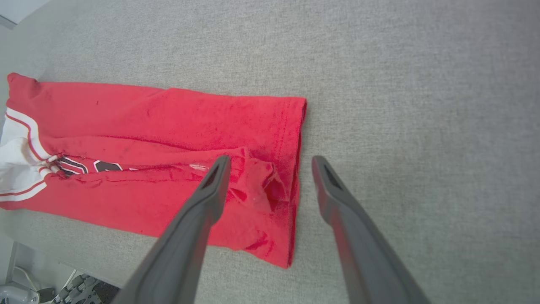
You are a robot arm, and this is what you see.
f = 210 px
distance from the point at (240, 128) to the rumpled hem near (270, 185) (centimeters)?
About 5.4 centimeters.
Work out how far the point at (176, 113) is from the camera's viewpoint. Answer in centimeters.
The point at (176, 113) sits about 19.0 centimeters away.
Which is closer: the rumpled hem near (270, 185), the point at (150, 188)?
It looks like the rumpled hem near (270, 185) is nearer.
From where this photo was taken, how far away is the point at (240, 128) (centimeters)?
Its depth is about 17.1 centimeters.
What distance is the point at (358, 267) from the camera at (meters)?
Looks like 0.062 meters.
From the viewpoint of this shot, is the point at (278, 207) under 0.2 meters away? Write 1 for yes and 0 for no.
1
